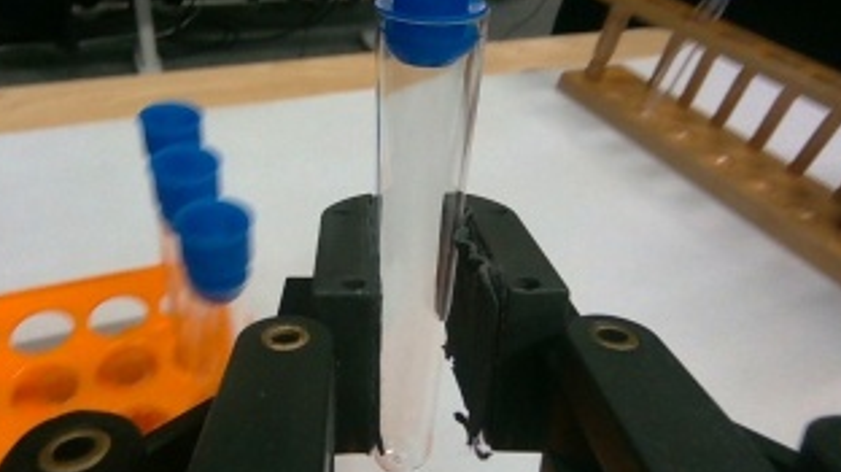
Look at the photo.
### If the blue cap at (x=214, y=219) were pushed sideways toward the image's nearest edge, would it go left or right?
Left.

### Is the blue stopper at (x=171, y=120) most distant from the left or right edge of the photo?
Right.

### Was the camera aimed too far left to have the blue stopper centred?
No.

